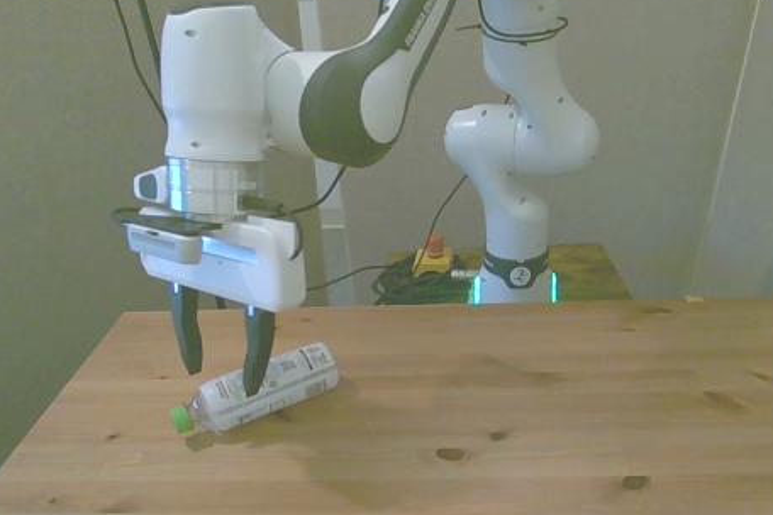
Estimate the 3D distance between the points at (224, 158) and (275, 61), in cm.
11.4
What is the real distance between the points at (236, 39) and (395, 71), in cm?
13.9
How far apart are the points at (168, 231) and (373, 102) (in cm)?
24.2
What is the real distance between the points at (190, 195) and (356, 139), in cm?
15.4
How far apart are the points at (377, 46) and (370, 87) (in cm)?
4.4
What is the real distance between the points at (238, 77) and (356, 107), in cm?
10.3
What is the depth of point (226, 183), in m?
0.582
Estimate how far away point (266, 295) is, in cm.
58.6
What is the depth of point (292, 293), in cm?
60.3
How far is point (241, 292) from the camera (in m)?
0.605
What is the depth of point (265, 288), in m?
0.585
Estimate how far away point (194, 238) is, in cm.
62.9
